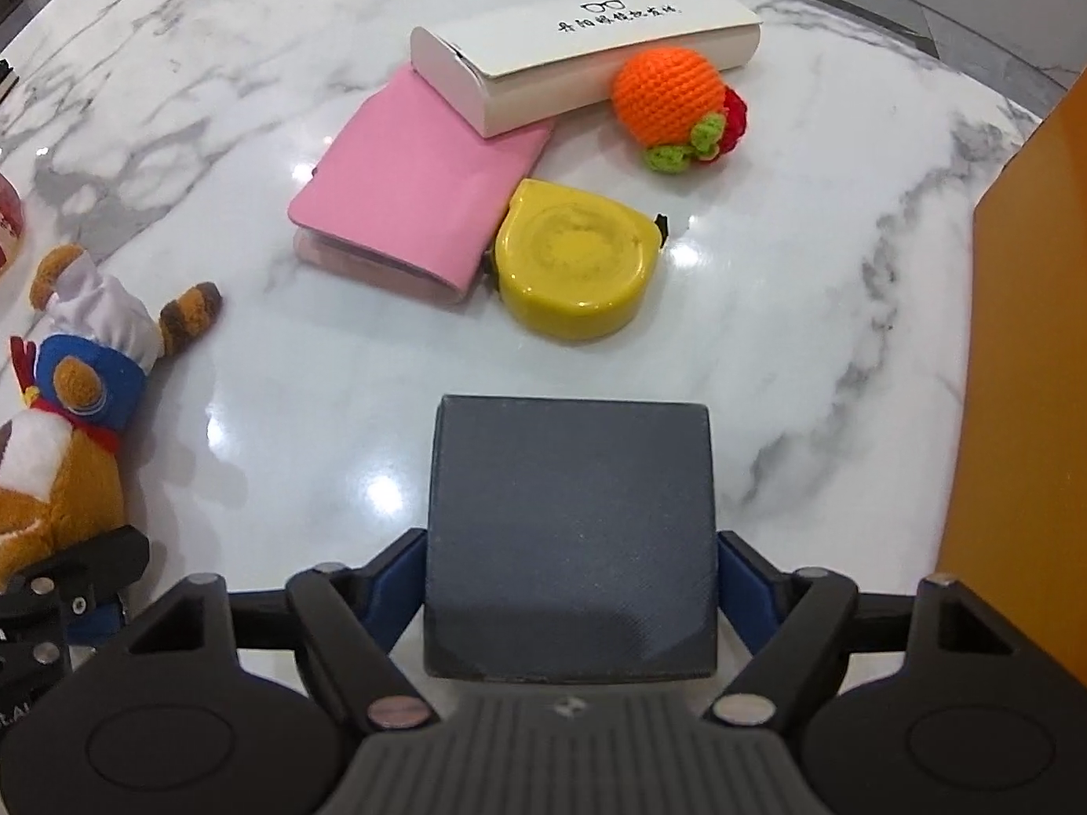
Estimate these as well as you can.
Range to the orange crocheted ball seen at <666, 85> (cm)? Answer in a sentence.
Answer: The range from the camera to the orange crocheted ball seen at <666, 85> is 18.2 cm.
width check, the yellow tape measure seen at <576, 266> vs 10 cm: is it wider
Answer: nope
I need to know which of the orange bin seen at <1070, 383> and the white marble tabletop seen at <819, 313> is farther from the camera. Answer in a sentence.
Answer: Comparing the orange bin seen at <1070, 383> with the white marble tabletop seen at <819, 313>, the object at greater depth is the white marble tabletop.
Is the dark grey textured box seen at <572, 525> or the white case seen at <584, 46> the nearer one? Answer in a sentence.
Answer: Looking at the dark grey textured box seen at <572, 525> and the white case seen at <584, 46>, what sits nearer the lens is the dark grey textured box.
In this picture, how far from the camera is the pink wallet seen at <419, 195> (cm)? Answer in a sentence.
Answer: From where the picture was taken, the pink wallet seen at <419, 195> is about 18.2 cm away.
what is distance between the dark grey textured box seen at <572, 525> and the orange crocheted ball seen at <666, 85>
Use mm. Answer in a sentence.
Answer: The distance separating the dark grey textured box seen at <572, 525> and the orange crocheted ball seen at <666, 85> is roughly 152 mm.
